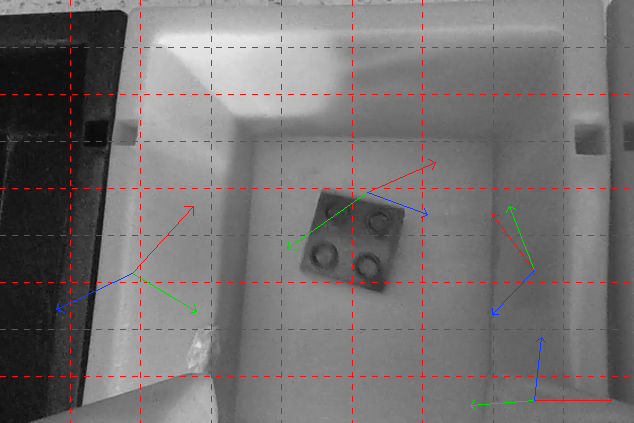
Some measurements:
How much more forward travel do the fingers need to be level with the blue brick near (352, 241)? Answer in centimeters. Around 7.1 centimeters.
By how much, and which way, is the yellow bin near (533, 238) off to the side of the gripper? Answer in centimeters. 5.2 centimeters to the right.
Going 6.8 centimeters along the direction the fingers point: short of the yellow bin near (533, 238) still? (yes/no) No.
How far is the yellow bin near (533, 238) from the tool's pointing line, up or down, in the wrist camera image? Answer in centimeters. 1.6 centimeters up.
